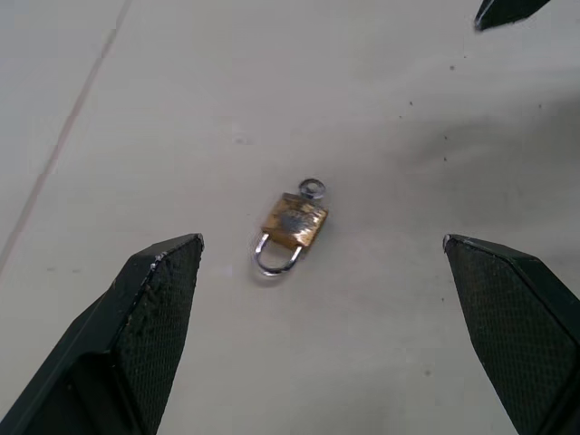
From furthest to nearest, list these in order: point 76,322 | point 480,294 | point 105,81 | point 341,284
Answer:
point 105,81, point 341,284, point 480,294, point 76,322

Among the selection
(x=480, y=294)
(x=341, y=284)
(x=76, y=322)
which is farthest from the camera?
(x=341, y=284)

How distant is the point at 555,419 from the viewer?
0.198 ft

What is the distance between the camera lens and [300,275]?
0.157 metres

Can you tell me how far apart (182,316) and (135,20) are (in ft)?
0.884

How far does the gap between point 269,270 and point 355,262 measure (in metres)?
0.038

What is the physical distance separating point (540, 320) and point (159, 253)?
0.075 meters

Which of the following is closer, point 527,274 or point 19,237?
point 527,274

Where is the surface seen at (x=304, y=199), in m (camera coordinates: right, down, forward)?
(0.007, -0.010, 0.176)

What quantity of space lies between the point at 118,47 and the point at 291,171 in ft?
0.564

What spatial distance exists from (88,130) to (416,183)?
19.6 cm

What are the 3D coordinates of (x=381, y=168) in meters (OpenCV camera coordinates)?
(0.047, -0.027, 0.187)

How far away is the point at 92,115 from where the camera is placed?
8.86 inches

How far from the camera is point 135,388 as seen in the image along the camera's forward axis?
0.202ft

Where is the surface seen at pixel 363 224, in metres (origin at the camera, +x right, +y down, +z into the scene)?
(0.035, 0.002, 0.170)

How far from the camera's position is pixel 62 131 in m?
0.217

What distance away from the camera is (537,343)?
0.065 metres

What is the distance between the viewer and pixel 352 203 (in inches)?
6.97

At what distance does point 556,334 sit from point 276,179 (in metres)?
0.143

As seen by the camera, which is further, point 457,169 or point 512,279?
point 457,169

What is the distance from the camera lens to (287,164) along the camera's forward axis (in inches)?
7.58

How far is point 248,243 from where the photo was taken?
0.551ft

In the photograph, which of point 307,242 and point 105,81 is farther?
point 105,81
